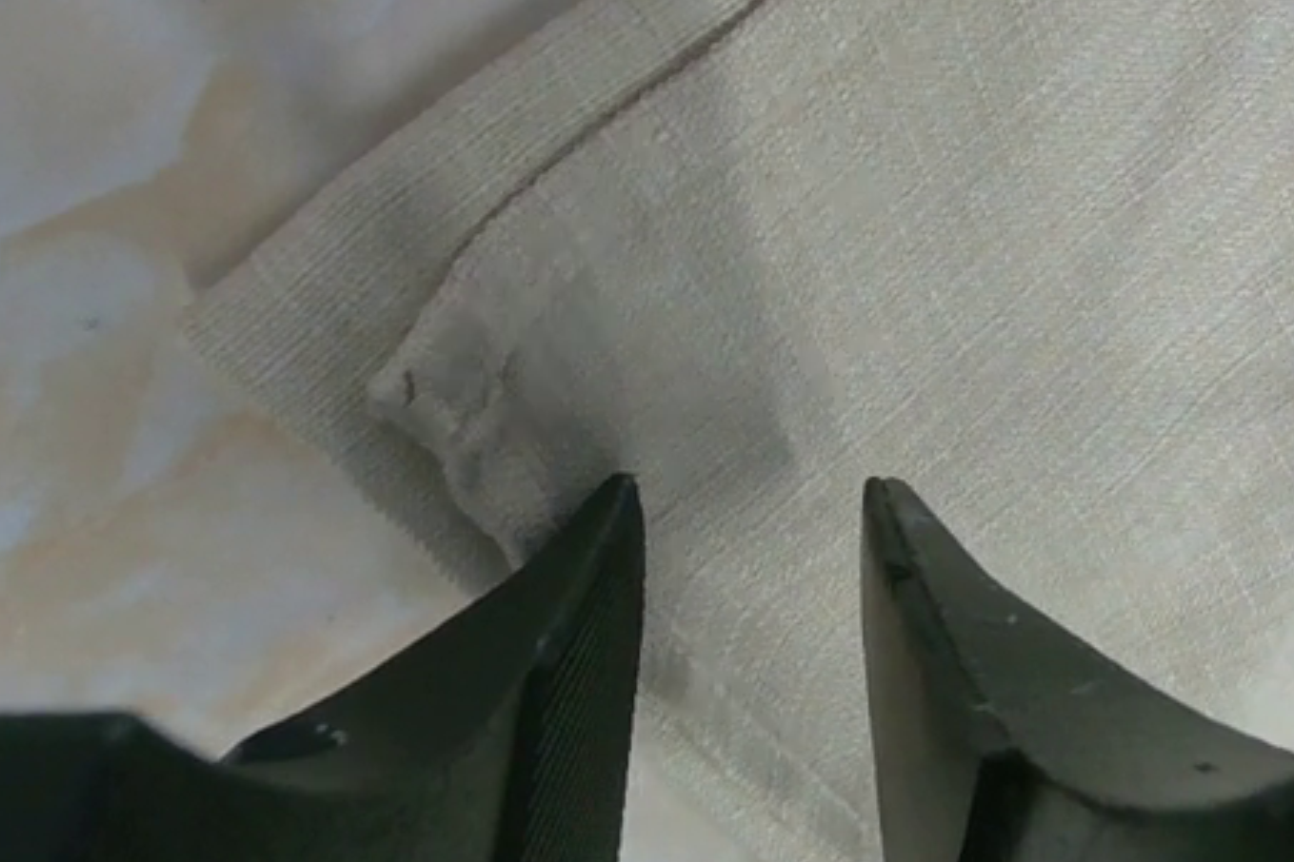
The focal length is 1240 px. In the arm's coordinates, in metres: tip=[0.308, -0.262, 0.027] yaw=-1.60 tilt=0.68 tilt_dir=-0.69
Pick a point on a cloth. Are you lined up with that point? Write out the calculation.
Cloth: pixel (1172, 164)
Going straight down, the gripper lands at: (718, 480)
Gap right in the picture ≈ 0.069 m
Gap up in the picture ≈ 0.034 m
Picture right, in the arm's axes = (cos(yaw), sin(yaw)) = (cos(-1.60), sin(-1.60)) = (-0.029, -1.000)
Picture up, in the arm's axes = (-sin(yaw), cos(yaw)) = (1.000, -0.029)
Move = gap right × picture right + gap up × picture up = 0.069 × (-0.029, -1.000) + 0.034 × (1.000, -0.029) = (0.032, -0.070) m
Goal = tip + move = (0.308, -0.262) + (0.032, -0.070) = (0.340, -0.332) m
Distance to move = √(0.032² + (-0.070)²) = 0.077 m
Lined up (within 0.02 m)? 0.077 ≥ 0.02, so no
